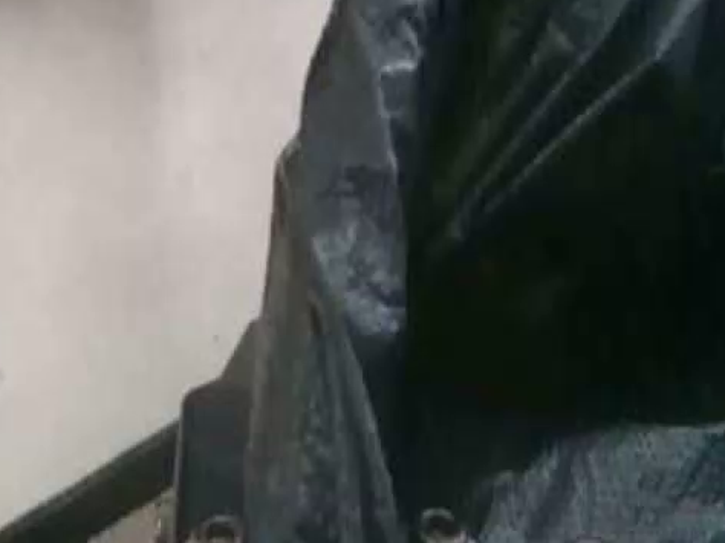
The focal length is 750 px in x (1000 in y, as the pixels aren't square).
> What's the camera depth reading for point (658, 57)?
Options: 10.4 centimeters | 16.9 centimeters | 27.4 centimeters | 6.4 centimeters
16.9 centimeters
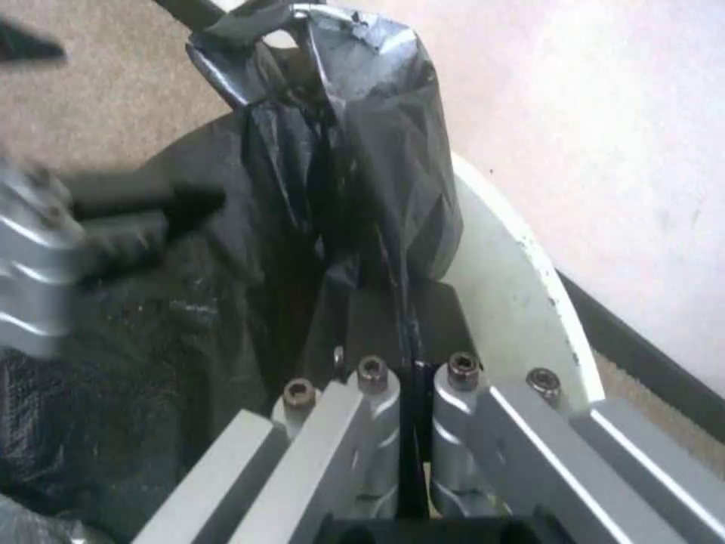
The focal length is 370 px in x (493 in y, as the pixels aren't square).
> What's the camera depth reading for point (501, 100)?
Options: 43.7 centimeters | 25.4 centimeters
43.7 centimeters
